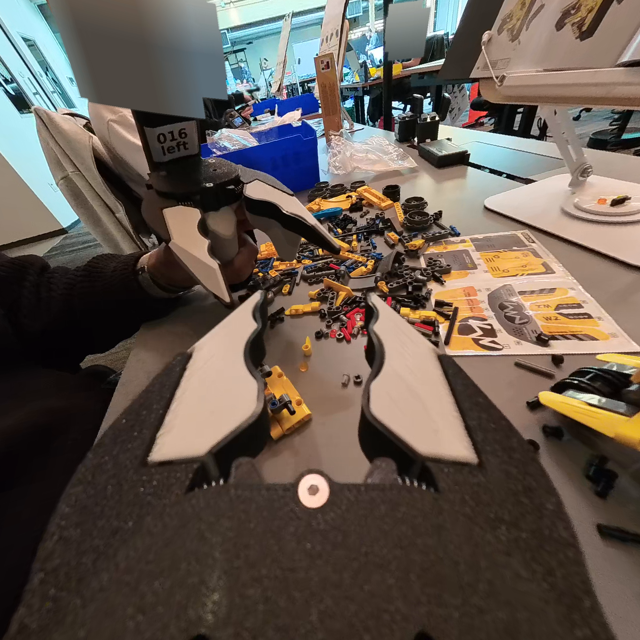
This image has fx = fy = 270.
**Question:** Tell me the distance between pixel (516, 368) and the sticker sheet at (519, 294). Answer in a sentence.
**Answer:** The straight-line distance between pixel (516, 368) and the sticker sheet at (519, 294) is 3.5 inches.

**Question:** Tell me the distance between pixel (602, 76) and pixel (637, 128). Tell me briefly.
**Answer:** The straight-line distance between pixel (602, 76) and pixel (637, 128) is 126.9 inches.

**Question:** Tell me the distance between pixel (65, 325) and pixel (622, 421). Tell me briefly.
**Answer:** The straight-line distance between pixel (65, 325) and pixel (622, 421) is 18.4 inches.

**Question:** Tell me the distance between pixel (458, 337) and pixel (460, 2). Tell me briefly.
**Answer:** The straight-line distance between pixel (458, 337) and pixel (460, 2) is 288.6 inches.

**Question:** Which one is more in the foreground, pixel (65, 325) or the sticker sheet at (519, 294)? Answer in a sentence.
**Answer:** For pixel (65, 325) versus the sticker sheet at (519, 294), closer to the camera is the sticker sheet at (519, 294).

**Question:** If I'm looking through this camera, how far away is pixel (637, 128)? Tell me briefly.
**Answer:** The depth of pixel (637, 128) is 82.7 inches.

